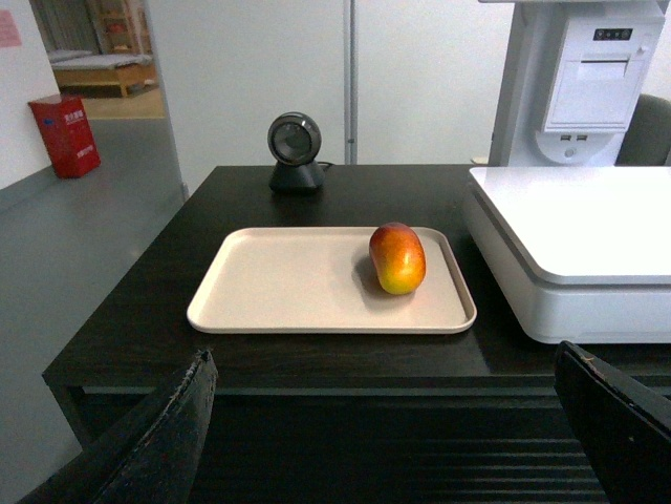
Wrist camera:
<question>Give the pixel coordinates of a dark red mango.</question>
<answer>[397, 257]</answer>
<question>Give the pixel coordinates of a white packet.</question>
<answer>I can't answer that: there isn't a white packet in the photo.</answer>
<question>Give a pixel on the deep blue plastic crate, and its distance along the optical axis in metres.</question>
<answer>I don't see a deep blue plastic crate.</answer>
<question>does the beige tray near [284, 295] sit closer to the lens than pixel [471, 454] does
True or false?</question>
<answer>false</answer>
